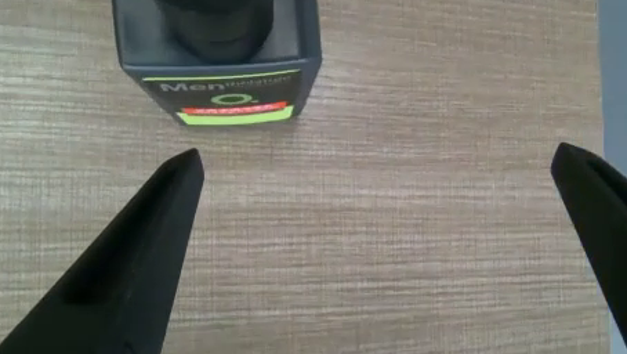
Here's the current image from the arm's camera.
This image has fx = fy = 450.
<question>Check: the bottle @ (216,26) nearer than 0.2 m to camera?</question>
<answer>yes</answer>
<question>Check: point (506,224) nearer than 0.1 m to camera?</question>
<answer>no</answer>
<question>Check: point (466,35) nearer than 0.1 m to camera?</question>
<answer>no</answer>
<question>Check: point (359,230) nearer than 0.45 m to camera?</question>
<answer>yes</answer>
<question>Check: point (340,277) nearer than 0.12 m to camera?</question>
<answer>no</answer>
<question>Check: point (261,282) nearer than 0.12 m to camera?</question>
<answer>no</answer>
